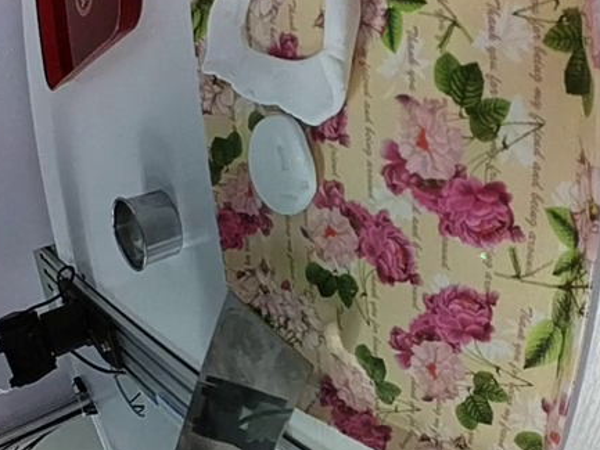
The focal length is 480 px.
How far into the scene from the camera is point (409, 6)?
17.2 centimetres

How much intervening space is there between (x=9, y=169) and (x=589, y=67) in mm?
754

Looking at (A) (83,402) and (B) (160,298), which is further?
(A) (83,402)

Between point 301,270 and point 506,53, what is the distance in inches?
6.25

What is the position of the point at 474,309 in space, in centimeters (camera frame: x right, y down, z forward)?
(7.3, 3.5, 18.7)

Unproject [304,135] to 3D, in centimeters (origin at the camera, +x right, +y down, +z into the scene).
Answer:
(0.2, -4.3, 22.7)

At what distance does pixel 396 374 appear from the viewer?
23.0cm

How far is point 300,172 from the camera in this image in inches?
9.18

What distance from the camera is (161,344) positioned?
1.526 ft

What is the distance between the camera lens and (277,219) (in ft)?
0.875

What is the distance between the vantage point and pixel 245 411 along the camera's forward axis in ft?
0.831

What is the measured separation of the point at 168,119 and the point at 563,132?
0.270 meters

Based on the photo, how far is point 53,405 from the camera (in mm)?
776

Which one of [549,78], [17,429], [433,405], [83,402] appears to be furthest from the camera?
[83,402]

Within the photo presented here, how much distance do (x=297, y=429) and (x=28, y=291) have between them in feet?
1.952

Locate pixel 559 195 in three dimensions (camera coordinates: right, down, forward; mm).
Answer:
(91, -11, 150)

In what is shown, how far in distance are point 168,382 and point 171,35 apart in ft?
1.085

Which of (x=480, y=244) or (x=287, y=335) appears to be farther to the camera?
(x=287, y=335)

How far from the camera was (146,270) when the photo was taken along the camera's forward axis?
0.437 m

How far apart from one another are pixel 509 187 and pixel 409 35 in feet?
0.233

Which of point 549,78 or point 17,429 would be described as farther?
point 17,429

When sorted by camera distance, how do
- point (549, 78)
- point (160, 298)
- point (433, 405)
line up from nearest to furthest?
point (549, 78) < point (433, 405) < point (160, 298)

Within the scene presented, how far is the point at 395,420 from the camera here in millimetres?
241
